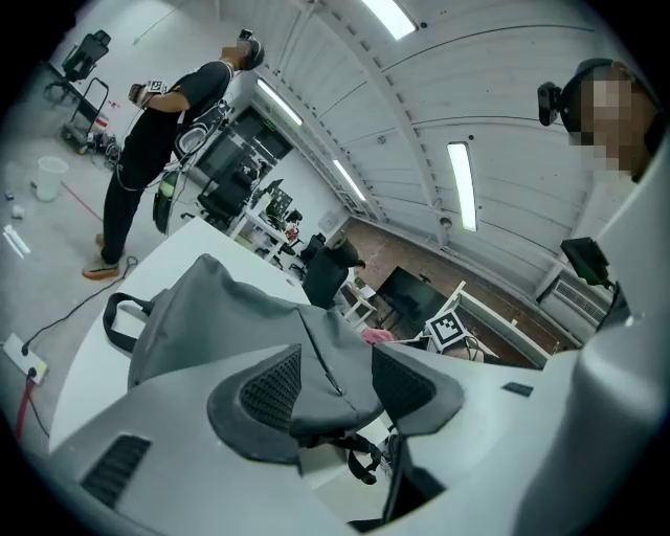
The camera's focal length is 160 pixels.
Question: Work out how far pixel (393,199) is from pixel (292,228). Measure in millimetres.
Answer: 2377 millimetres.

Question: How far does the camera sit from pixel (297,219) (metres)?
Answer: 3.358 metres.

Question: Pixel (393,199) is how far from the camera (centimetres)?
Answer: 343.2 centimetres.

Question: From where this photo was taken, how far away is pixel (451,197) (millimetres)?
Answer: 2063 millimetres.

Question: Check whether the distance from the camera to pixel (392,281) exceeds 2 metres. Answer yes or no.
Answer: Yes.

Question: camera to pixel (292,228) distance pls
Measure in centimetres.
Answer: 309.5 centimetres.

